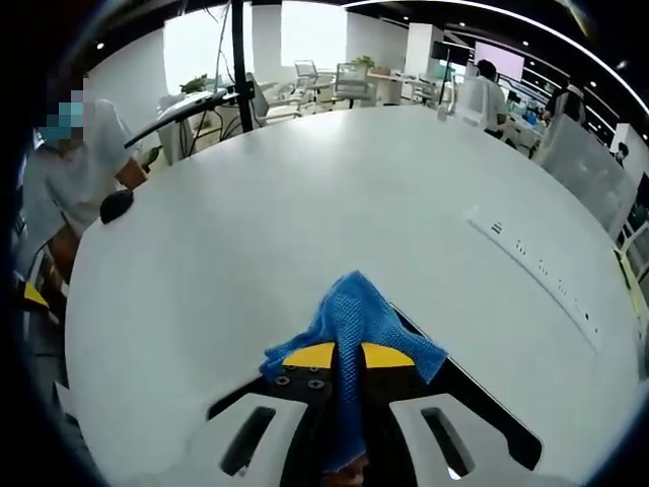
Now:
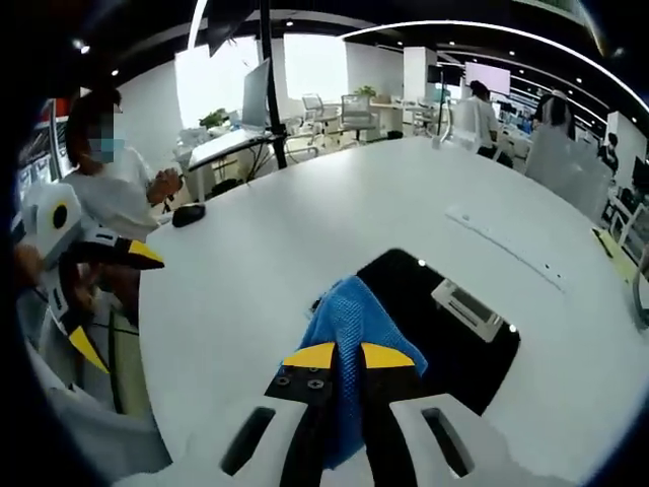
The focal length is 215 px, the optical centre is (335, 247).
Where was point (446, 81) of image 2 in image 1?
[452, 60]
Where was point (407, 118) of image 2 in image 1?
[406, 92]
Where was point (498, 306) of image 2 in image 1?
[526, 404]
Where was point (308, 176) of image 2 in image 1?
[264, 144]
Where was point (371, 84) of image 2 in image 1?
[371, 55]
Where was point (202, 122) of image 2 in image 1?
[183, 88]
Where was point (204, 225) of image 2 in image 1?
[124, 221]
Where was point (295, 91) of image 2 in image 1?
[289, 59]
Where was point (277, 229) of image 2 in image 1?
[188, 235]
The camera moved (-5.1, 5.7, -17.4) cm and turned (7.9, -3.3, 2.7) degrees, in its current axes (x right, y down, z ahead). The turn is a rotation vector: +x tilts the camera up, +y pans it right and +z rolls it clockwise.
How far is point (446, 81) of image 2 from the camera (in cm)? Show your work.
Match in image 1: (452, 60)
Lens distortion: too large to triangulate
Depth ~ 245.4 cm
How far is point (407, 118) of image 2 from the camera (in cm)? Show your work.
Match in image 1: (406, 92)
Lens distortion: too large to triangulate
Depth ~ 405.1 cm
